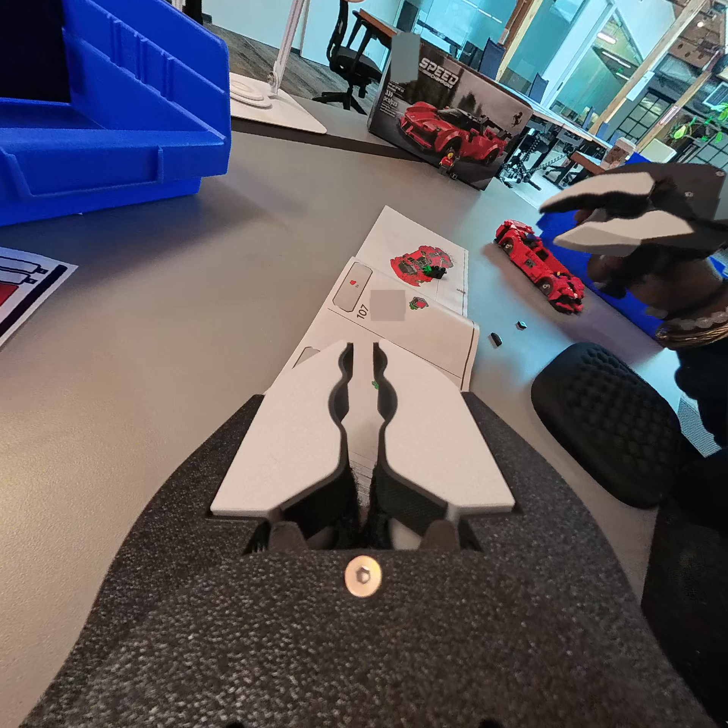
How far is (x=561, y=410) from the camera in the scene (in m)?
0.247

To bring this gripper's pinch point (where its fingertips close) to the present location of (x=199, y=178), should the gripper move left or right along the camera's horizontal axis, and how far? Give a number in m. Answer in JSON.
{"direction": "left", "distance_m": 0.134}

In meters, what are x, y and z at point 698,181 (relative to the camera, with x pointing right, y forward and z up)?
(0.266, 0.243, 0.145)

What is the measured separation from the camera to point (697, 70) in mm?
4941

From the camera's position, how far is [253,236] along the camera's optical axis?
25.9 cm

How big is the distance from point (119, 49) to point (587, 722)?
39.3cm

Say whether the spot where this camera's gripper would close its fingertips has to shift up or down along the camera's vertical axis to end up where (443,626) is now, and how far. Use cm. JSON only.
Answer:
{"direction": "down", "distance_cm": 4.7}

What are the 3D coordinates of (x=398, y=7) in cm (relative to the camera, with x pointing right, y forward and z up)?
(47.0, 418.4, 488.5)

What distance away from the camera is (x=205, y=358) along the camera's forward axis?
174 millimetres

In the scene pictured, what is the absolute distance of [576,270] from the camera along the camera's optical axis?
20.37 inches

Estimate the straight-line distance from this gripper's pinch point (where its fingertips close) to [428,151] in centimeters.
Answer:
62.5

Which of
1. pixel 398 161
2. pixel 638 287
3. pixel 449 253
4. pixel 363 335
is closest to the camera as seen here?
pixel 363 335

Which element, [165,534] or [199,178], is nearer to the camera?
[165,534]

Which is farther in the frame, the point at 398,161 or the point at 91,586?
the point at 398,161

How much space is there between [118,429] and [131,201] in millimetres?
171

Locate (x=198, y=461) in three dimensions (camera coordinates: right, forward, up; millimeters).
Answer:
(-40, 75, -24)

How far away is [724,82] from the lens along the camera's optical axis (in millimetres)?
4846

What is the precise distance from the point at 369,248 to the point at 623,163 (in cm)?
169.7

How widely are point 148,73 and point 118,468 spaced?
28.5 cm

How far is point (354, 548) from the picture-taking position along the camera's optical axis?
0.143m

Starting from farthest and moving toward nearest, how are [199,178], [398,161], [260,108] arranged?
[398,161] > [260,108] > [199,178]

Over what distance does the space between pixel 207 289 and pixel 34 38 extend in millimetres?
229

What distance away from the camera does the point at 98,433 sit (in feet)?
0.436

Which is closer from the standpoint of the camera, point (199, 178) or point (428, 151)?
point (199, 178)

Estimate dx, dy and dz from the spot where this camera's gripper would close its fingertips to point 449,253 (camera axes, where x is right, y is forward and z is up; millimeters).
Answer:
(109, 243, 131)

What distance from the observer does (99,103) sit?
0.823 feet

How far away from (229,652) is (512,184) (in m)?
4.925
